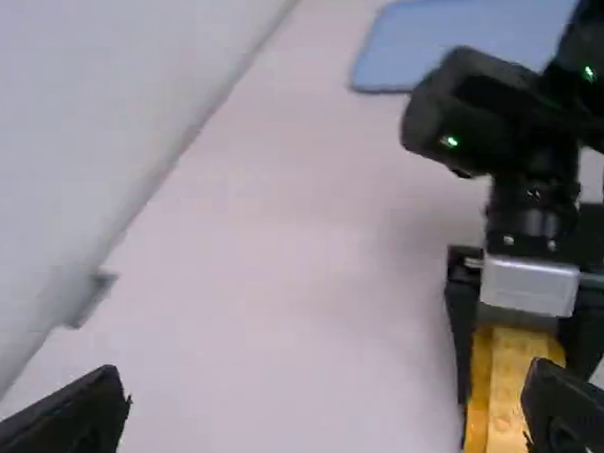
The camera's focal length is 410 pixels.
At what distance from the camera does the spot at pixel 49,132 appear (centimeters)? approx. 41.2 centimeters
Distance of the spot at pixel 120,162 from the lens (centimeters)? approx. 49.2 centimeters
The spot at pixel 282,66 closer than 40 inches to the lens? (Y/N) Y
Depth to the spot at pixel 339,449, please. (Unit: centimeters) approx. 27.4 centimeters
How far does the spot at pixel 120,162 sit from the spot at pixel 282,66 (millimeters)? approx. 307 millimeters
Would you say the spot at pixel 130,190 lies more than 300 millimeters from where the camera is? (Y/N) Y
